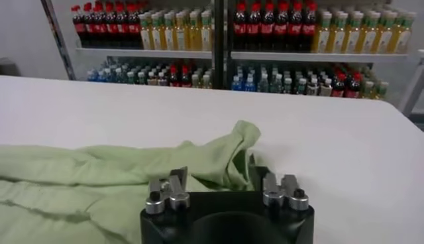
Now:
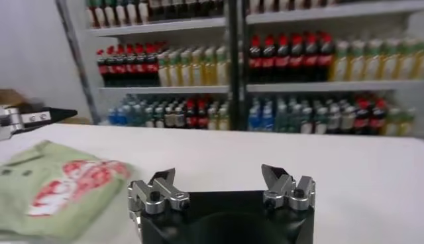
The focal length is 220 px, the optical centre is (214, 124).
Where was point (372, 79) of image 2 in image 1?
[352, 52]
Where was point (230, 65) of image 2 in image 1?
[214, 31]
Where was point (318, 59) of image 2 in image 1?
[303, 28]
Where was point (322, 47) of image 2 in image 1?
[308, 16]
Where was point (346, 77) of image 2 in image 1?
[328, 49]
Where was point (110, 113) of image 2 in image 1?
[90, 75]
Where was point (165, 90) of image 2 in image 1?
[148, 54]
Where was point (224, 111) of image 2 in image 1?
[207, 78]
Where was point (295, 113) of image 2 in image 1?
[277, 82]
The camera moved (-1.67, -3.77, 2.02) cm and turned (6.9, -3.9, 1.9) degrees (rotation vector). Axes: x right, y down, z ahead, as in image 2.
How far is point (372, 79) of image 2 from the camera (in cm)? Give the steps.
In image 1: (352, 52)
Lens distortion: small
Without the rotation = (352, 52) rotated by (-6.9, 3.9, -1.9) degrees = (367, 73)
Parallax in y = 73 - 79 = -6 px, too small to triangulate
Depth by eye: about 110.7 cm
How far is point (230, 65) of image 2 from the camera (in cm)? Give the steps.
In image 1: (214, 31)
Lens distortion: small
Without the rotation = (214, 31) rotated by (-6.9, 3.9, -1.9) degrees = (226, 61)
Parallax in x = 226 - 230 = -4 px, too small to triangulate
Depth by eye: about 112.7 cm
